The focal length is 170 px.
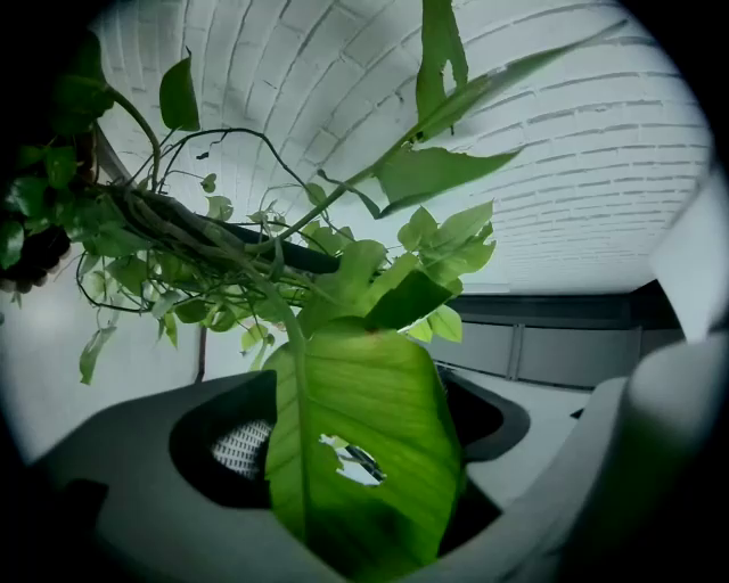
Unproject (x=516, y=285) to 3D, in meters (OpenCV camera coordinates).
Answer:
(1.499, -0.036, 1.342)

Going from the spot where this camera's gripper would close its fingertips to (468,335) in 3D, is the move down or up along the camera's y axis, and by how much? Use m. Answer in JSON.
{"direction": "down", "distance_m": 0.533}

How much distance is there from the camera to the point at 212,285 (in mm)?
266

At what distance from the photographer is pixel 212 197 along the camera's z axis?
404 mm

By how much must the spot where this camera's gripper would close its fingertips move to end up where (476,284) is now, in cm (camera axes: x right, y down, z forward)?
(116.2, -10.3, 145.9)

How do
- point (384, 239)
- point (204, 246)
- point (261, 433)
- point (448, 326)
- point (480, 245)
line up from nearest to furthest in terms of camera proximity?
point (261, 433) < point (204, 246) < point (480, 245) < point (448, 326) < point (384, 239)

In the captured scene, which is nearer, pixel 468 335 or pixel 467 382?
pixel 467 382

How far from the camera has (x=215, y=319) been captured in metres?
0.289

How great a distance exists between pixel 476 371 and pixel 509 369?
0.387 m

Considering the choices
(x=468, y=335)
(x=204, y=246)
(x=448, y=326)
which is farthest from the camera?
(x=468, y=335)

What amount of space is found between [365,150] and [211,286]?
0.505m

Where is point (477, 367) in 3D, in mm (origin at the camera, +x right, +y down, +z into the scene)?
(1379, 938, 1722)

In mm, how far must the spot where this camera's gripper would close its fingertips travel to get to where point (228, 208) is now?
558

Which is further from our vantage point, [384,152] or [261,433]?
[384,152]

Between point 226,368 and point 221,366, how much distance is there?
134 mm

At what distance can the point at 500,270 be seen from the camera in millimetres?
1080

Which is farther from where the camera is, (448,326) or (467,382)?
(448,326)

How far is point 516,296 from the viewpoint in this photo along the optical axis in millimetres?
1770

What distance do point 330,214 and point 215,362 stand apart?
199.57 inches

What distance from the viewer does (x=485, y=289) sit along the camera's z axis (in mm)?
1508

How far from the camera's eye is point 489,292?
1.482 metres

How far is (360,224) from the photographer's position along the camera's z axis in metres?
0.818

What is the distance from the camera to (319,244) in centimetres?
49.9

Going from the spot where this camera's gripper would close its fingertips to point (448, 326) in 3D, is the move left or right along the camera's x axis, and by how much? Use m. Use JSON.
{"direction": "right", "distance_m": 0.320}

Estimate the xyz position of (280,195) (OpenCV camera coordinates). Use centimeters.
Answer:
(-35.4, -40.8, 65.3)

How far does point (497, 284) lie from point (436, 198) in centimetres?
138.5

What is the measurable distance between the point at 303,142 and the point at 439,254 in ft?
1.604
